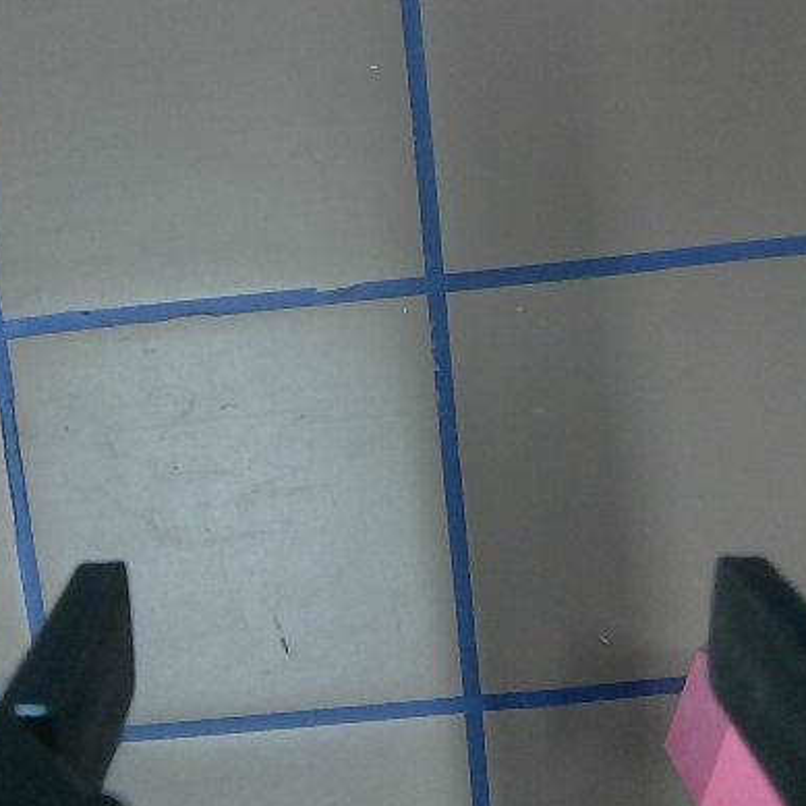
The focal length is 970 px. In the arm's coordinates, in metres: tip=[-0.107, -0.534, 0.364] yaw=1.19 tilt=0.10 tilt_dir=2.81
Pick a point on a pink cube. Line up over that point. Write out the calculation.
Pink cube: at (728, 782)
Going straight down, the gripper lands at: (391, 344)
Error right in the picture ≈ 0.166 m
Error up in the picture ≈ -0.216 m
Picture right, in the arm's axes = (cos(yaw), sin(yaw)) = (cos(1.19), sin(1.19)) = (0.372, 0.928)
Picture up, in the arm's axes = (-sin(yaw), cos(yaw)) = (-0.928, 0.372)
Move = error right × picture right + error up × picture up = 0.166 × (0.372, 0.928) + (-0.216) × (-0.928, 0.372) = (0.262, 0.074) m
Target = tip + move = (-0.107, -0.534) + (0.262, 0.074) = (0.155, -0.460) m
Length of the move = √(0.262² + 0.074²) = 0.272 m
Already lined up (within 0.02 m)? 0.272 ≥ 0.02, so no
